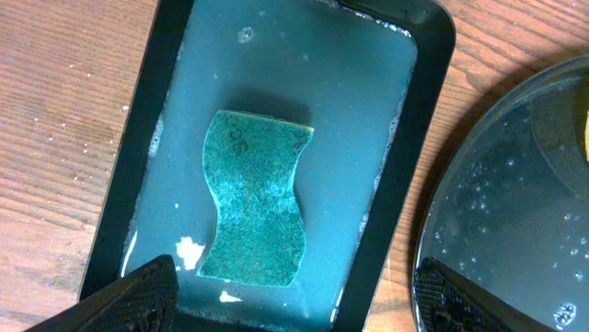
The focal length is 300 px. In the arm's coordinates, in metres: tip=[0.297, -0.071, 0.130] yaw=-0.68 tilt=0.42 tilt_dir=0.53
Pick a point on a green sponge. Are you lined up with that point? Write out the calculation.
Green sponge: at (258, 198)
Spot straight below the gripper: (269, 206)
Error right in the picture ≈ -0.008 m
Error up in the picture ≈ 0.005 m
Picture right, in the arm's axes = (cos(yaw), sin(yaw)) = (cos(-0.68), sin(-0.68)) = (0.778, -0.629)
Picture up, in the arm's axes = (-sin(yaw), cos(yaw)) = (0.629, 0.778)
Move = error right × picture right + error up × picture up = -0.008 × (0.778, -0.629) + 0.005 × (0.629, 0.778) = (-0.003, 0.009) m
Target = tip + move = (0.297, -0.071) + (-0.003, 0.009) = (0.294, -0.062) m
Distance to move = √((-0.003)² + 0.009²) = 0.009 m
Lined up (within 0.02 m)? 0.009 < 0.02, so yes
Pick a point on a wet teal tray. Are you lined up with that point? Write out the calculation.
Wet teal tray: at (419, 138)
Spot straight below the gripper: (269, 206)
Error right in the picture ≈ 0.110 m
Error up in the picture ≈ 0.047 m
Picture right, in the arm's axes = (cos(yaw), sin(yaw)) = (cos(-0.68), sin(-0.68)) = (0.778, -0.629)
Picture up, in the arm's axes = (-sin(yaw), cos(yaw)) = (0.629, 0.778)
Move = error right × picture right + error up × picture up = 0.110 × (0.778, -0.629) + 0.047 × (0.629, 0.778) = (0.115, -0.033) m
Target = tip + move = (0.297, -0.071) + (0.115, -0.033) = (0.412, -0.104) m
Distance to move = √(0.115² + (-0.033)²) = 0.120 m
Lined up (within 0.02 m)? 0.120 ≥ 0.02, so no
